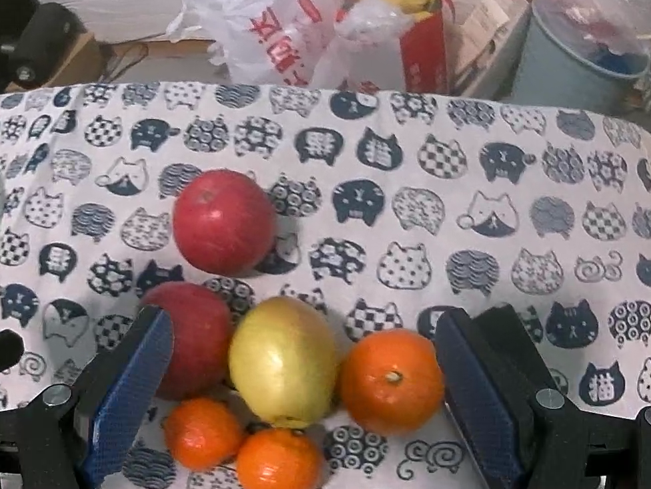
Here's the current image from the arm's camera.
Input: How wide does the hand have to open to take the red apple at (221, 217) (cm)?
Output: Something like 6.9 centimeters.
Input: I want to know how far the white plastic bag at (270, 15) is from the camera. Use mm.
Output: I'd say 668 millimeters.
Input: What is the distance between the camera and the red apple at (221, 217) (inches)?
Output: 9.8 inches.
